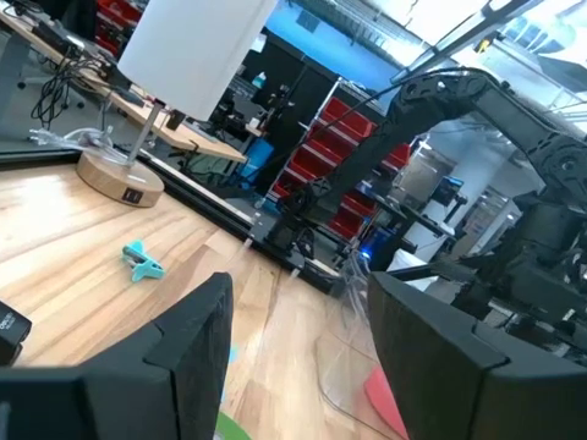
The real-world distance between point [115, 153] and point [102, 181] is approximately 0.105 metres.
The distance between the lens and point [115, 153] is 0.672 metres.
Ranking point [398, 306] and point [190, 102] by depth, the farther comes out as point [190, 102].
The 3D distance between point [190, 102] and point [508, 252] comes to 0.470 metres.
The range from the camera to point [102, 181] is 0.586 metres.
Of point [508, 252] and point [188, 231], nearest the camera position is point [508, 252].
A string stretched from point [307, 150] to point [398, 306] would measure 4.233 metres.
